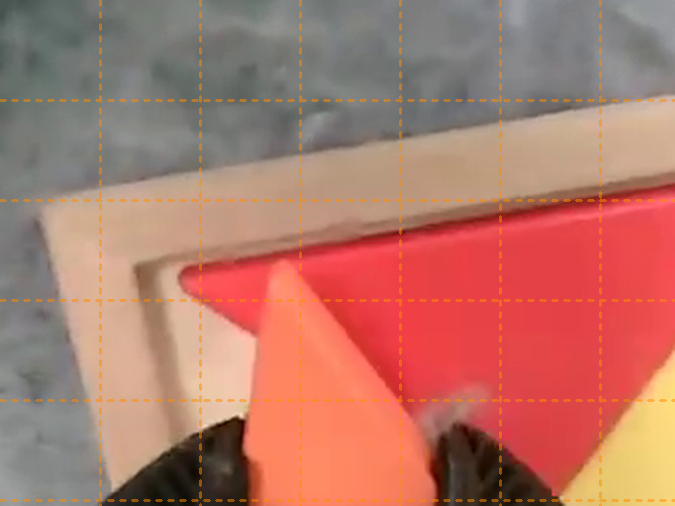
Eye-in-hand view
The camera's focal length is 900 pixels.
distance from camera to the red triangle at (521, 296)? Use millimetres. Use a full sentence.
Measured from the camera, the red triangle at (521, 296) is 142 millimetres away.
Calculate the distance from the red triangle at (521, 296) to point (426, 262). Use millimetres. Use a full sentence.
From the red triangle at (521, 296) to point (426, 262) it is 17 millimetres.
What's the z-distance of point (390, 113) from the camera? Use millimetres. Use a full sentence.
In this image, the depth of point (390, 113) is roughly 142 millimetres.
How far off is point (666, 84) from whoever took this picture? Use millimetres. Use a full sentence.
The depth of point (666, 84) is 152 millimetres.
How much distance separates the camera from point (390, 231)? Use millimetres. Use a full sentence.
The camera depth at point (390, 231) is 138 millimetres.
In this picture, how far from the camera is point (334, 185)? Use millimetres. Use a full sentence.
The range from the camera to point (334, 185) is 134 millimetres.
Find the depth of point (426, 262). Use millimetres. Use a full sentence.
Seen from the camera, point (426, 262) lies at a depth of 137 millimetres.
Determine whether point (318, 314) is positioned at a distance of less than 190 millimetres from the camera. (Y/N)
Y
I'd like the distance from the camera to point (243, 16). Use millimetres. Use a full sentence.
The distance between the lens and point (243, 16) is 134 millimetres.
